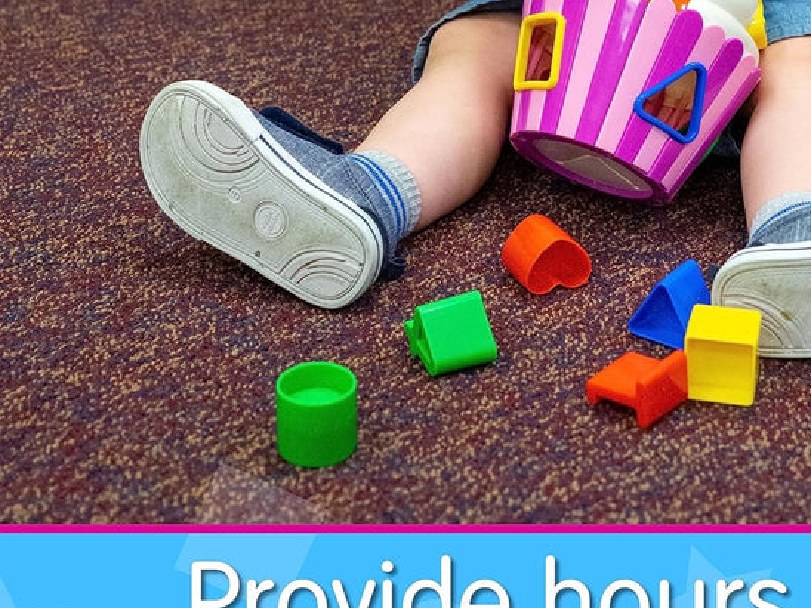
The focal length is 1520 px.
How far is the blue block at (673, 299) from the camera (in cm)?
77.1
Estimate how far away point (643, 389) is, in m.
0.707
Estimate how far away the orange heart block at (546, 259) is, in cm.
81.4
